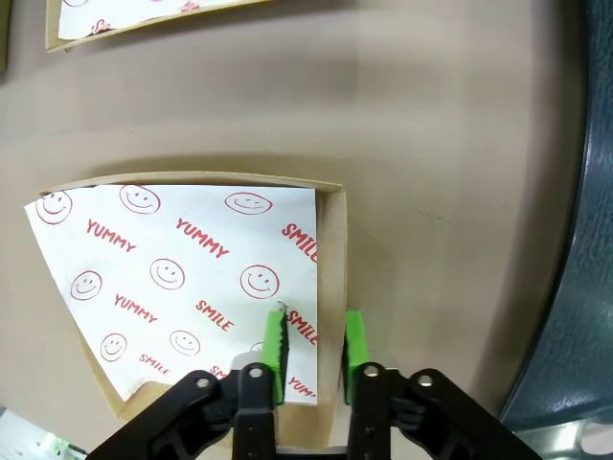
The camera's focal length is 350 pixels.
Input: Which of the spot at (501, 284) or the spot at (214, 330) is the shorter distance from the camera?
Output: The spot at (501, 284)
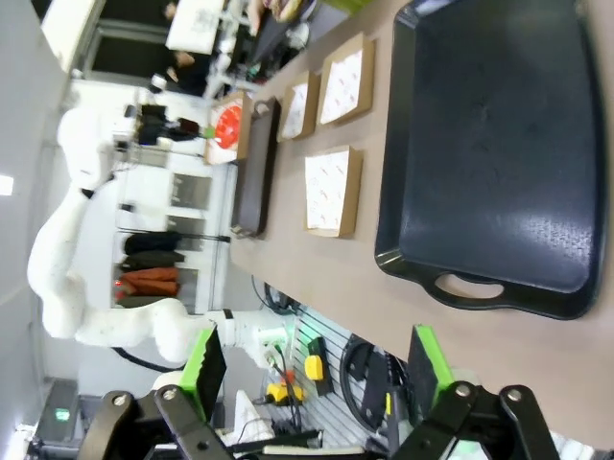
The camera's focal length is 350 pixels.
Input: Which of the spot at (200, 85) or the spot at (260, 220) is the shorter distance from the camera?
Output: The spot at (260, 220)
